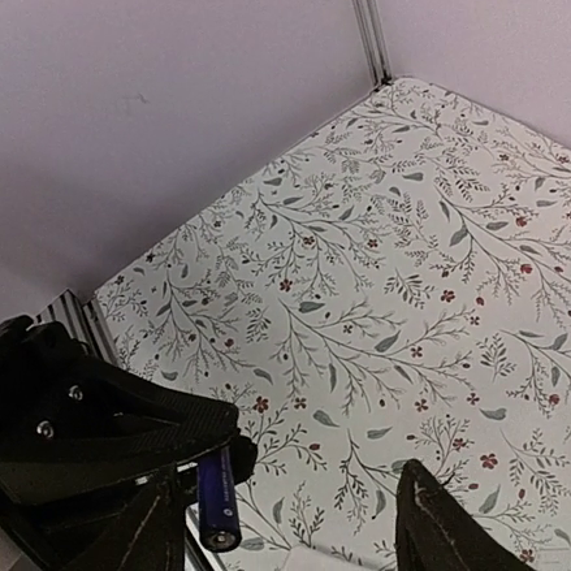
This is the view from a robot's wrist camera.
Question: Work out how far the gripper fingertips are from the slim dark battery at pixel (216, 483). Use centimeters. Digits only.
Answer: 2.3

